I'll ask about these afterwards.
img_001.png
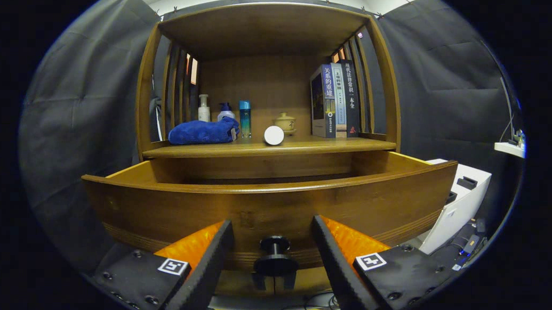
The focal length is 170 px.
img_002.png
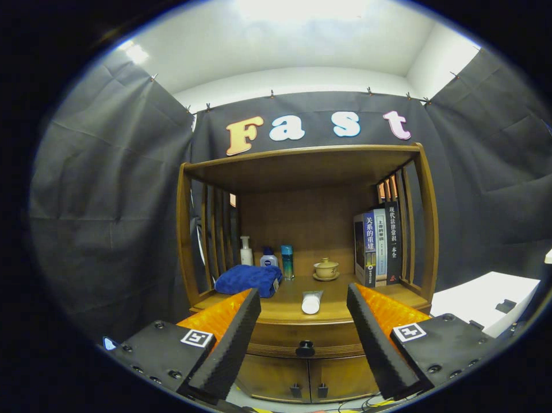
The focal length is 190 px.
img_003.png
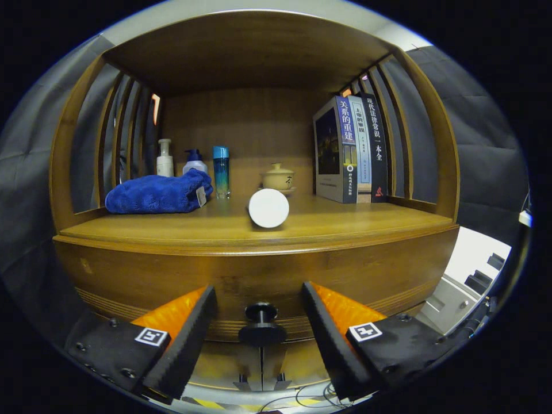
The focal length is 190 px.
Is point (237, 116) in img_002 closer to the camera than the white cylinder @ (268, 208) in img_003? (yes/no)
no
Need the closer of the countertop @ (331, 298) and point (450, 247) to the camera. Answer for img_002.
the countertop @ (331, 298)
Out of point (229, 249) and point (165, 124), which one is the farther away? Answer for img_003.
point (165, 124)
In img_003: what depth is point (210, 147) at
480 millimeters
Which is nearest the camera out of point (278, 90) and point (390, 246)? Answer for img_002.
point (390, 246)
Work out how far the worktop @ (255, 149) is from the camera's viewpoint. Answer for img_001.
319 millimeters
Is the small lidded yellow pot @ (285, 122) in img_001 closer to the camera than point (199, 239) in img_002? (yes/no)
yes
